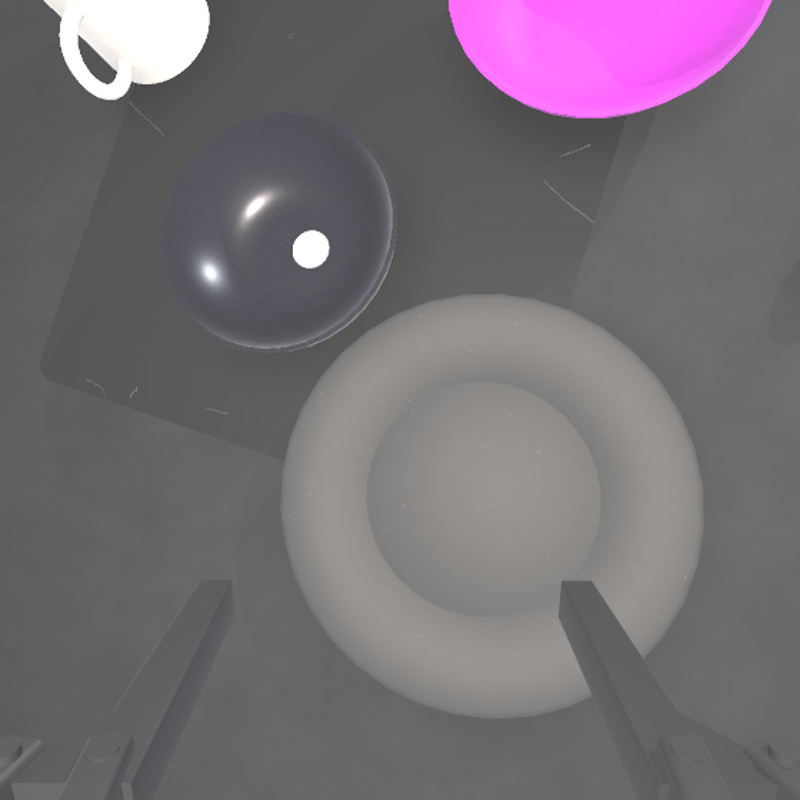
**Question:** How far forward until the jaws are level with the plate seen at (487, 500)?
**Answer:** 20.8 centimetres.

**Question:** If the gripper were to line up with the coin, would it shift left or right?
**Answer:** Left.

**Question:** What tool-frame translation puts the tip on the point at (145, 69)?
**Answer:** Left 18.3 centimetres / up 20.5 centimetres / forward 35.2 centimetres.

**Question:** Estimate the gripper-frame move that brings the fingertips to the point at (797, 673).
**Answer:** Right 21.9 centimetres / down 14.5 centimetres / forward 14.9 centimetres.

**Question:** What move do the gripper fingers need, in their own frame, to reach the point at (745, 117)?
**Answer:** Right 21.2 centimetres / up 15.7 centimetres / forward 26.6 centimetres.

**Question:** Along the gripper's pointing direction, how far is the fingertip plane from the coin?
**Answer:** 28.7 centimetres.

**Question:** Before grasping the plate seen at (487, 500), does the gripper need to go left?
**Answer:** No.

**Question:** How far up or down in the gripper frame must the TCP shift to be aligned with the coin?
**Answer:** Up 7.9 centimetres.

